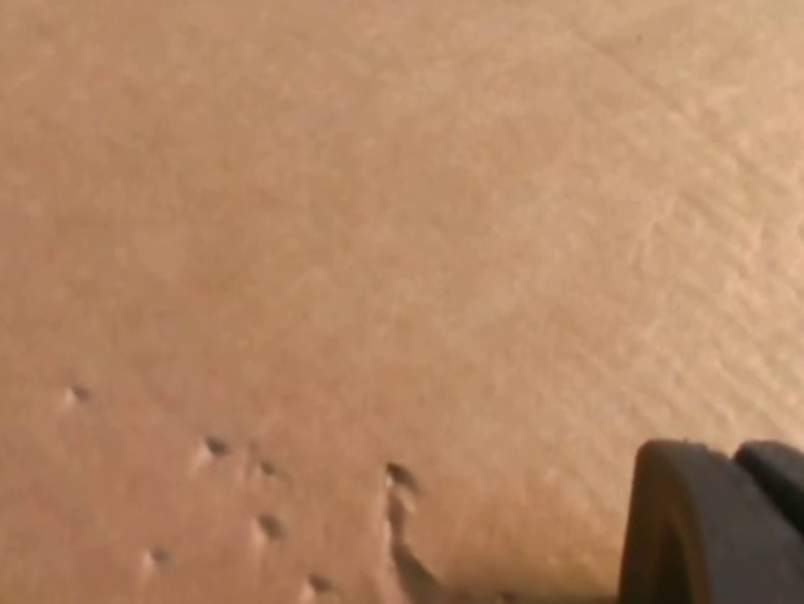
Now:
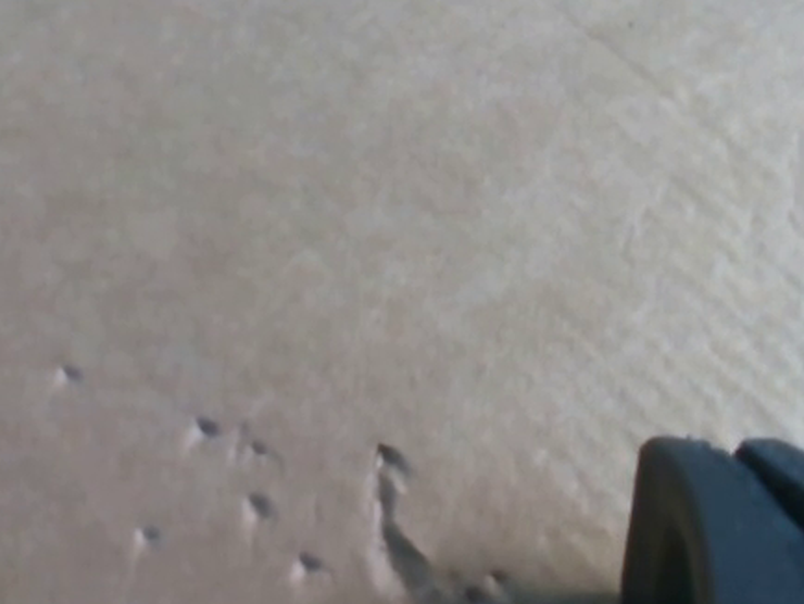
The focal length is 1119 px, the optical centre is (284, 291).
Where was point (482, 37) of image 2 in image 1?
[490, 53]
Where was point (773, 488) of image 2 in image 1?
on the gripper
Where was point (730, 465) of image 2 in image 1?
on the gripper
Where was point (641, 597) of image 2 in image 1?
on the gripper
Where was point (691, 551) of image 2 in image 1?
on the gripper
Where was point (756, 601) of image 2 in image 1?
on the gripper
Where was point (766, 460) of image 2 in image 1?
on the gripper
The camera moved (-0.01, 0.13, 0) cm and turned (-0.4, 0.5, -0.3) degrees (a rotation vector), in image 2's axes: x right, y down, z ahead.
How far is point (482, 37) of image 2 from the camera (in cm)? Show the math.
In image 1: (490, 53)
Lens distortion: small
Corrected for the turn = (490, 53) rotated by (0.4, -0.5, 0.3) degrees = (481, 46)
Parallax in y = 46 − 37 = 9 px, too small to triangulate
Depth ≈ 16.0 cm
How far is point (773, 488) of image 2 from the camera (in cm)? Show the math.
In image 1: it moves with the camera, so can't triangulate
Depth ≈ 10.4 cm
